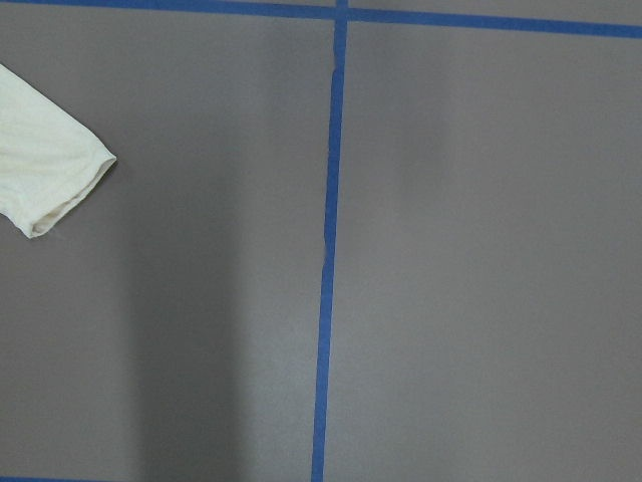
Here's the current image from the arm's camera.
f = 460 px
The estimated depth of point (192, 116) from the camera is 14.8 in.
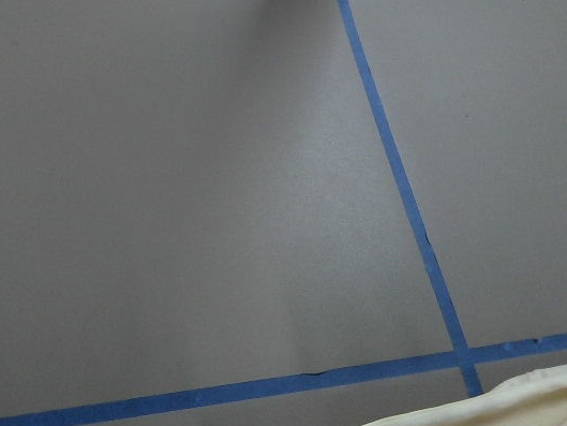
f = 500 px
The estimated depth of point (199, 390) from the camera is 11.2 in.
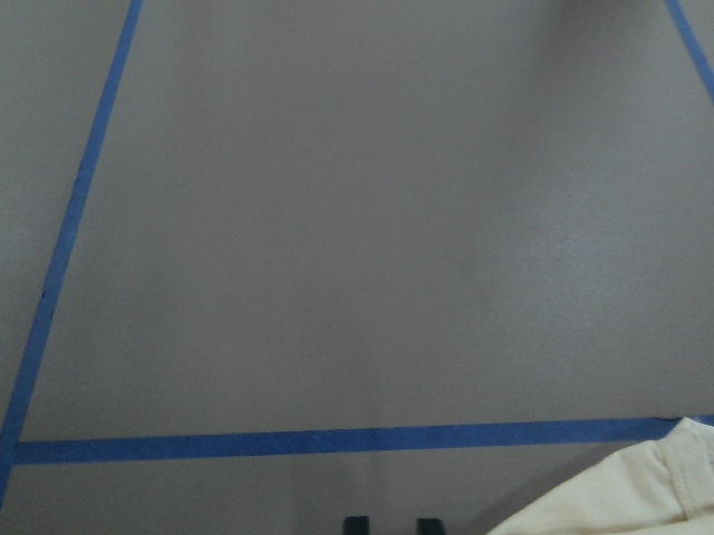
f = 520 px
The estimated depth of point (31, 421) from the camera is 9.6 in.
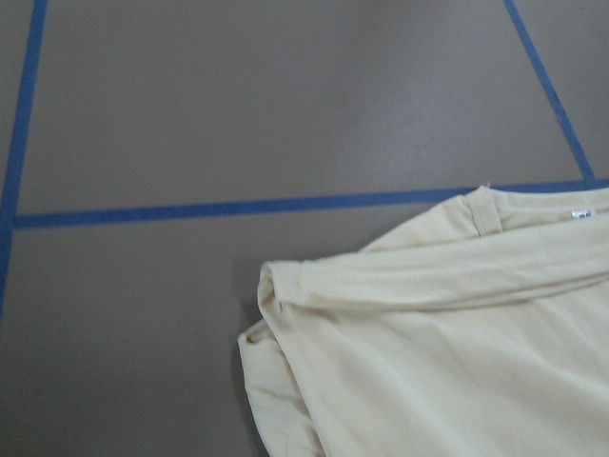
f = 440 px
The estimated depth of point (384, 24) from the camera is 14.6 in.
